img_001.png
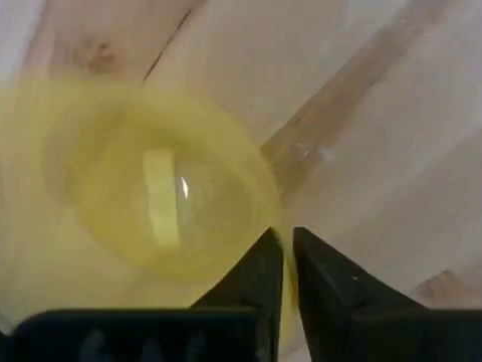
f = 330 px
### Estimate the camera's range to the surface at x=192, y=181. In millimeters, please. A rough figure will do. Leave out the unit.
131

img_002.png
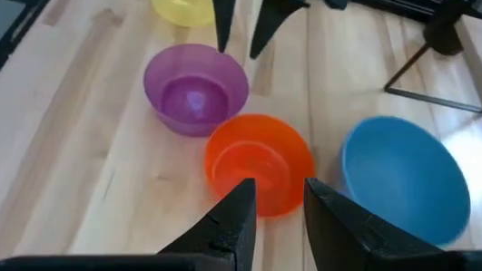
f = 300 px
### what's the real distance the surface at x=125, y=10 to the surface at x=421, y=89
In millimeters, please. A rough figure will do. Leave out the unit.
483

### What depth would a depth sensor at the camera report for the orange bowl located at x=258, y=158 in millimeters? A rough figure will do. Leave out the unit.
354

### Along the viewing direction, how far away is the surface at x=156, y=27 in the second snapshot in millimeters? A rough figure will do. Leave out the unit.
434

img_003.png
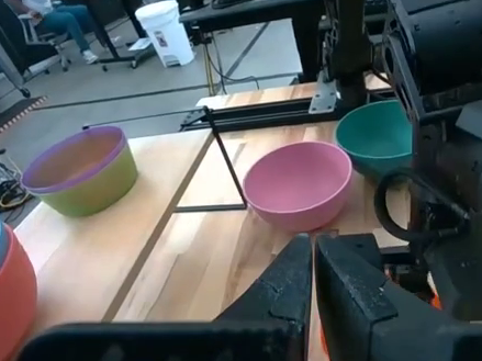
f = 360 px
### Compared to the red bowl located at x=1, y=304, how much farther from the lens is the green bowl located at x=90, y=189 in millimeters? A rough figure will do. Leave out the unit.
138

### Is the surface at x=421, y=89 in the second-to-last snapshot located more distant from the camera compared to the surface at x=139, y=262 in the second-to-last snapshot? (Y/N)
Y.

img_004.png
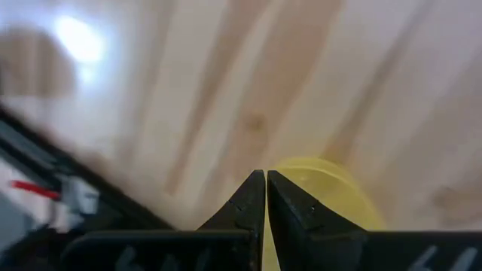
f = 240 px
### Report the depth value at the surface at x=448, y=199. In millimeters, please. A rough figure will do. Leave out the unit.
190

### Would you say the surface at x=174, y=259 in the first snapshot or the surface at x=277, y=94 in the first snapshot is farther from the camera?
surface at x=174, y=259 in the first snapshot

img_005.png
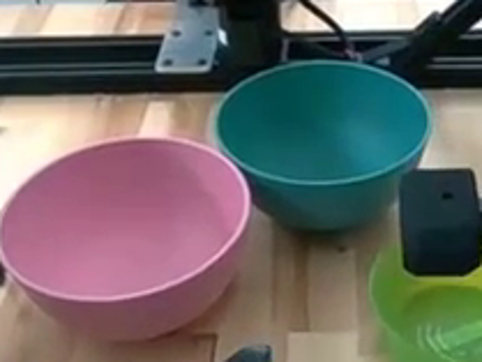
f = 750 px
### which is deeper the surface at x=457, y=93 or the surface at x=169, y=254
surface at x=457, y=93

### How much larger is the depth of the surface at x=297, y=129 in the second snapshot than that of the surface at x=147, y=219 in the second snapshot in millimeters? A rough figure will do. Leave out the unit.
93

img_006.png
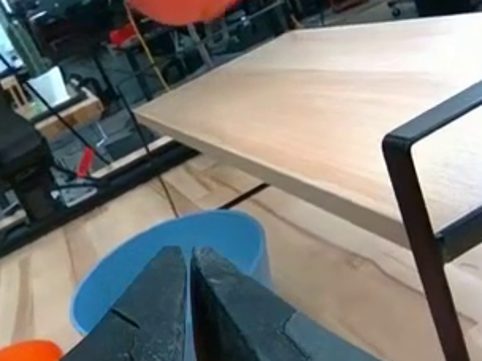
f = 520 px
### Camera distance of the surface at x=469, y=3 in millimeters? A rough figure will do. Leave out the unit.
3514

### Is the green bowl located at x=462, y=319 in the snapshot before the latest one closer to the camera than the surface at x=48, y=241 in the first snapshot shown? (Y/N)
N.

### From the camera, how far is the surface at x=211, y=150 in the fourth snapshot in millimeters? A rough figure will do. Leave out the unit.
257

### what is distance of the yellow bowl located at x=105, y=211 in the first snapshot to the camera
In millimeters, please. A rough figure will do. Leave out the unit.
148

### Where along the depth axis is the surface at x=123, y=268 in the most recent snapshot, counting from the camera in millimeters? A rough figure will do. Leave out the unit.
416

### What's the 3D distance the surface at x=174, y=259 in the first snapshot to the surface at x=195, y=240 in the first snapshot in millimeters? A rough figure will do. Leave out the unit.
17

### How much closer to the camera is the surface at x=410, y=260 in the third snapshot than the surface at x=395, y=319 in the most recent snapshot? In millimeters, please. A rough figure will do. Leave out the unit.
79

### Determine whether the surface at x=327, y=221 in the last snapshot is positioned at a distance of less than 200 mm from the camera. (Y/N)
N.

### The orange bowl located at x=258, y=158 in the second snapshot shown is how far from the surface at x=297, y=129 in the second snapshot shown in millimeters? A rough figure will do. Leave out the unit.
74

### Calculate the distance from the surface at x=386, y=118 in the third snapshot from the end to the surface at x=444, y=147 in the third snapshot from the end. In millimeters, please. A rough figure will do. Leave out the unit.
46

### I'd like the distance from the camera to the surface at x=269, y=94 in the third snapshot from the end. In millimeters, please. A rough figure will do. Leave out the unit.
216

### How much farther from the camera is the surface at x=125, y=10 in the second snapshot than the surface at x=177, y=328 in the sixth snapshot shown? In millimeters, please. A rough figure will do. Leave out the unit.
371

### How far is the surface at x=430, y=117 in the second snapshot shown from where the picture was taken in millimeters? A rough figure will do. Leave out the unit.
455

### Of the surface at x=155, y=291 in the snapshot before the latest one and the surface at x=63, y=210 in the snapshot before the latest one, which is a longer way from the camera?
surface at x=63, y=210 in the snapshot before the latest one

